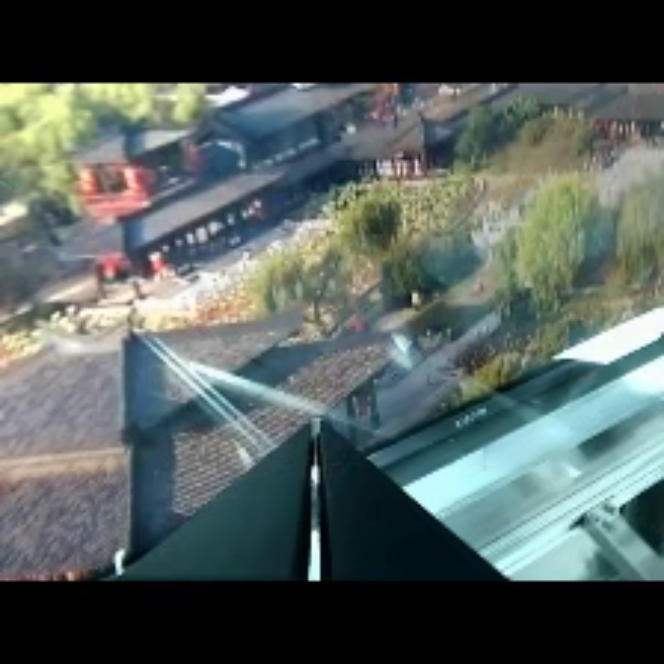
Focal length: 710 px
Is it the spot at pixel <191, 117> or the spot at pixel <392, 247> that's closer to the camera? The spot at pixel <191, 117>
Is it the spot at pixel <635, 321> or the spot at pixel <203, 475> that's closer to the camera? The spot at pixel <203, 475>
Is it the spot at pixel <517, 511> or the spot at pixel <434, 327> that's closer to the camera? The spot at pixel <434, 327>
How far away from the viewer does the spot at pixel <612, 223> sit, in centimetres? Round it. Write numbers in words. Fifty-two centimetres
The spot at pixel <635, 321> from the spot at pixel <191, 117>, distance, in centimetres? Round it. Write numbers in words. Forty-one centimetres
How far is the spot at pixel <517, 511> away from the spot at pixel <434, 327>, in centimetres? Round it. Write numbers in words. Nineteen centimetres
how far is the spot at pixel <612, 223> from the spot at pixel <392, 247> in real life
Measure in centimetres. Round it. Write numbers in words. Twenty centimetres
